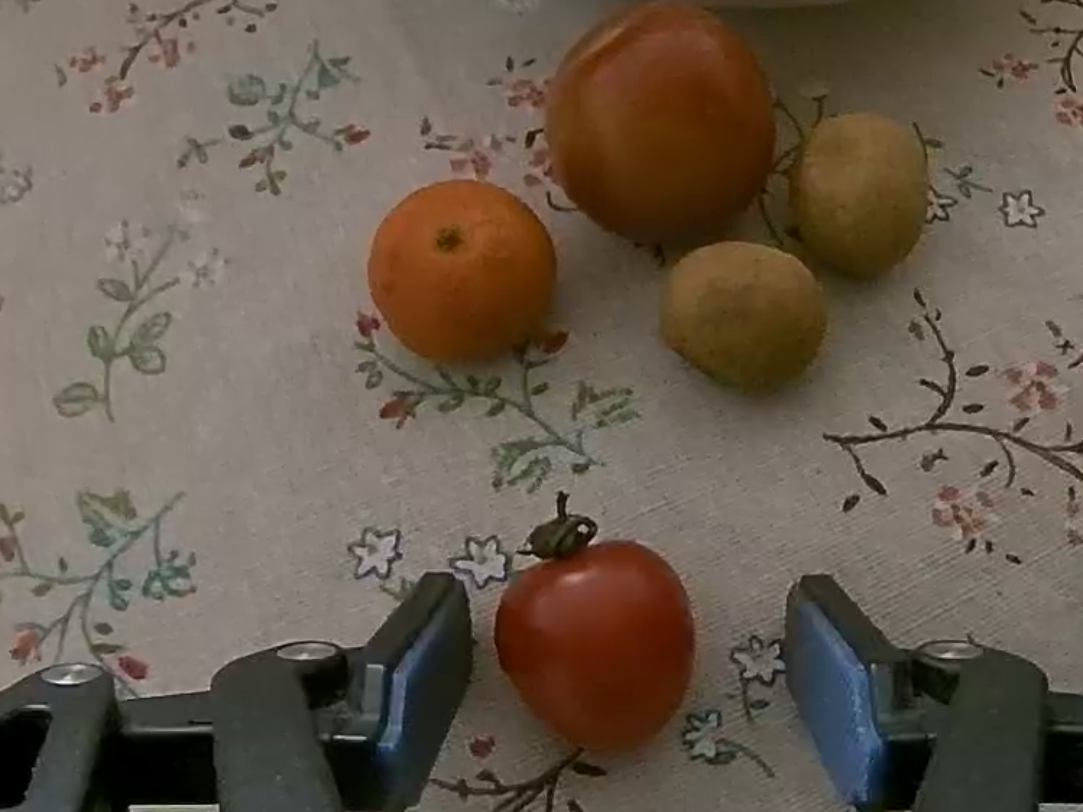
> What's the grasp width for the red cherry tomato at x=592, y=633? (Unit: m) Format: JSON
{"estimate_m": 0.030}
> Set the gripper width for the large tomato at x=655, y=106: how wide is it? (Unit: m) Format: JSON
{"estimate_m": 0.040}
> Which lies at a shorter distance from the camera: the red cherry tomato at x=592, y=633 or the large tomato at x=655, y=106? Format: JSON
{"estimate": "red cherry tomato"}
